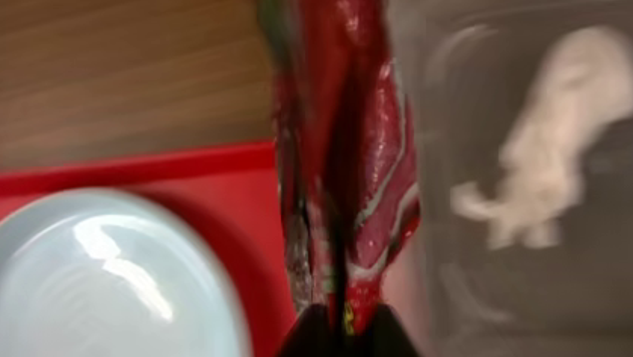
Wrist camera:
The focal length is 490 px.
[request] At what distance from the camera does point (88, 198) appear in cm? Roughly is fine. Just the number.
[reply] 27
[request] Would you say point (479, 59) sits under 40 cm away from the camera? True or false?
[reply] True
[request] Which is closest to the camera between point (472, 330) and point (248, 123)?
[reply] point (472, 330)
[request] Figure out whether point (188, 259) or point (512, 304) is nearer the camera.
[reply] point (512, 304)
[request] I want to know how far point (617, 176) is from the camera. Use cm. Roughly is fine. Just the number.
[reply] 23
